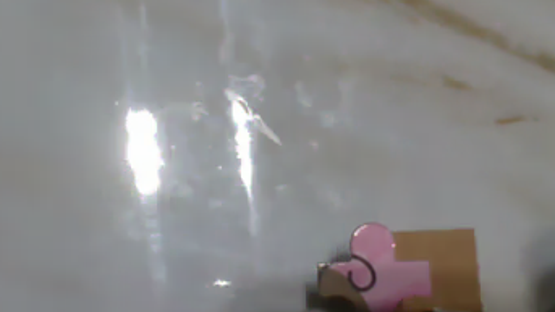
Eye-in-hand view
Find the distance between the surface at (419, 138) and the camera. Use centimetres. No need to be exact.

28 cm

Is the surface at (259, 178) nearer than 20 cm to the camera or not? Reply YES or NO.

NO

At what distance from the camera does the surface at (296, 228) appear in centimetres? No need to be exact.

27 cm

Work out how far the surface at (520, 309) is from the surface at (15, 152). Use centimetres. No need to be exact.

19 cm

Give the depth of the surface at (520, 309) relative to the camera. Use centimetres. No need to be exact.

27 cm

